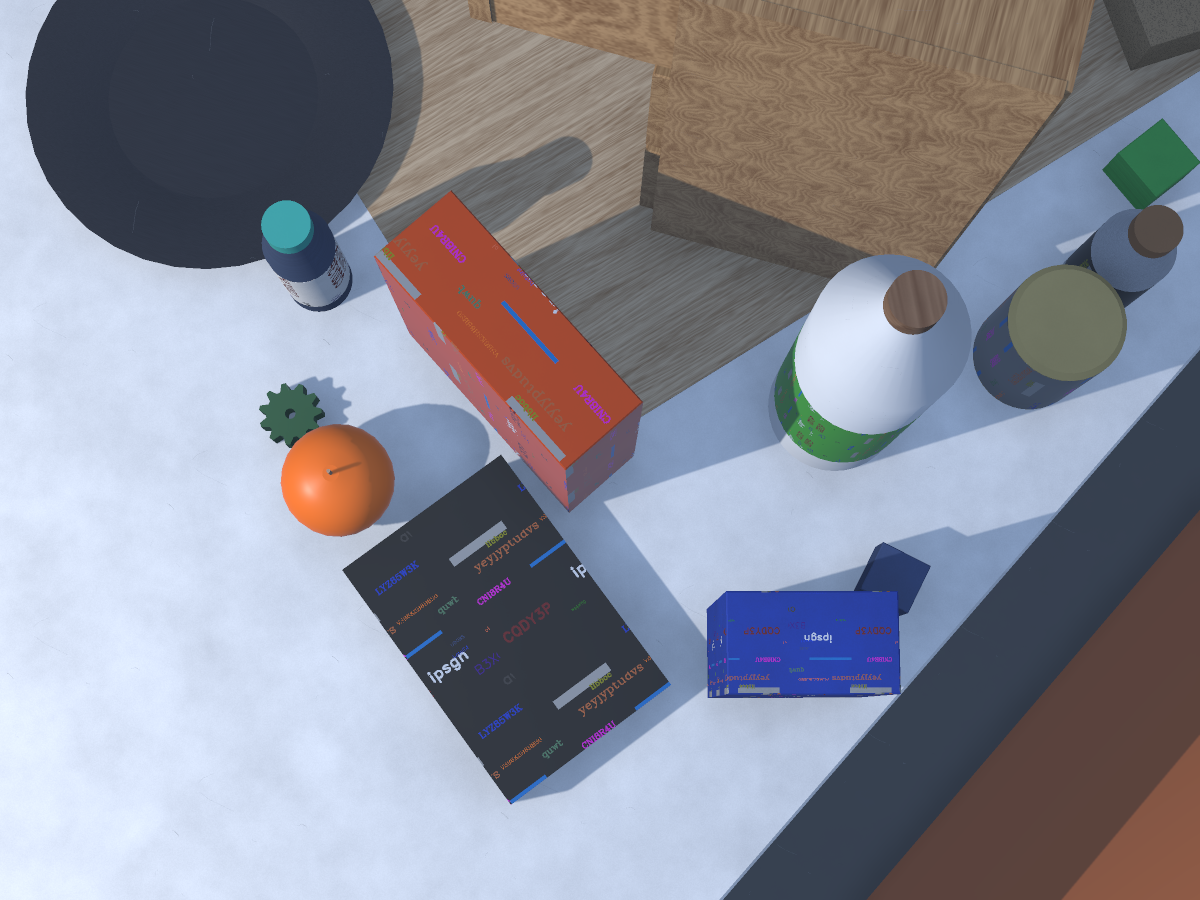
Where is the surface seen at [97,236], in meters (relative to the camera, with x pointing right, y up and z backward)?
(-0.344, 0.146, -1.212)

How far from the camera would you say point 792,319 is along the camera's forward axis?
120.5 cm

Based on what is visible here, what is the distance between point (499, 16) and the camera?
37.22 inches

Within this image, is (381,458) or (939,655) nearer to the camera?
(381,458)

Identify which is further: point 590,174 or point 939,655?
point 939,655

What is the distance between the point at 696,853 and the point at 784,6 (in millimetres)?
575

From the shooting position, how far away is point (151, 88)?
1.222 meters

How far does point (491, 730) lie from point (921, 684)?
1.066m

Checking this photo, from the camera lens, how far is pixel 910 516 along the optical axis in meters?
1.187

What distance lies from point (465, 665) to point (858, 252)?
1.201 feet

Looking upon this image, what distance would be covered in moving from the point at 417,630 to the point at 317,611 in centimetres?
7.7

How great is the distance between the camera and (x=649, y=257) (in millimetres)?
1211

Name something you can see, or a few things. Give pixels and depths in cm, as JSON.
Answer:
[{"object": "plate", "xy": [206, 117], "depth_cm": 122.0}, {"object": "can", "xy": [1050, 337], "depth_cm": 109.3}]

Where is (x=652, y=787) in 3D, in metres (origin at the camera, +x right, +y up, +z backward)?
(0.034, -0.221, -1.159)

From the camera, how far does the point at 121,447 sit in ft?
3.905

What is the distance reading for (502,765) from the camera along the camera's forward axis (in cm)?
113.1

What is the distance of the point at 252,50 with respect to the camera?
1.227m

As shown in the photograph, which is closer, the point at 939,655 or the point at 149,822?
the point at 149,822
